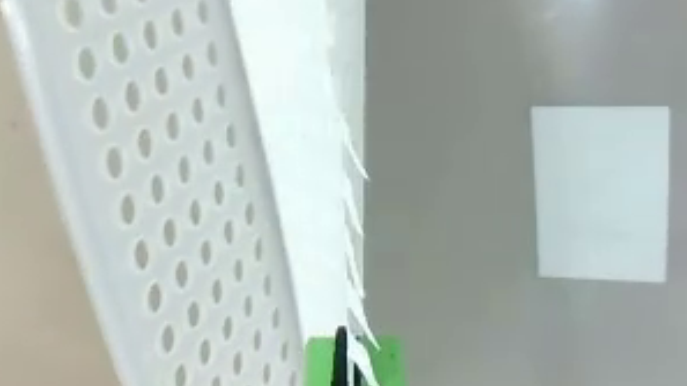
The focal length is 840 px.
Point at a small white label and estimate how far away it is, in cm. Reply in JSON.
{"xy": [600, 193], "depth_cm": 21.5}
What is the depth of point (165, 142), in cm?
20.7
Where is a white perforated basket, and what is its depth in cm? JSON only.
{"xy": [84, 47], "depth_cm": 17.9}
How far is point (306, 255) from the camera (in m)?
0.251
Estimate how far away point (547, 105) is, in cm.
21.1
